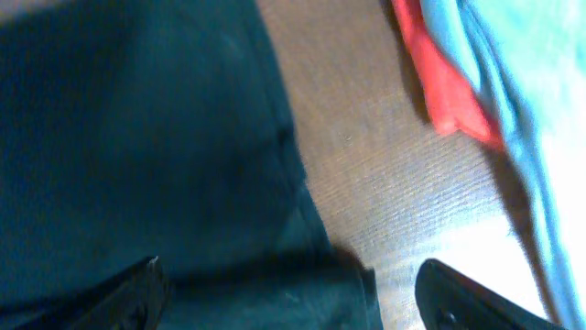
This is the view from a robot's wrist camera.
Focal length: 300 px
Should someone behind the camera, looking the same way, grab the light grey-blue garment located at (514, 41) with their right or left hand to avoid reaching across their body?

Right.

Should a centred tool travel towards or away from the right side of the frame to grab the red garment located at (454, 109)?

Towards.

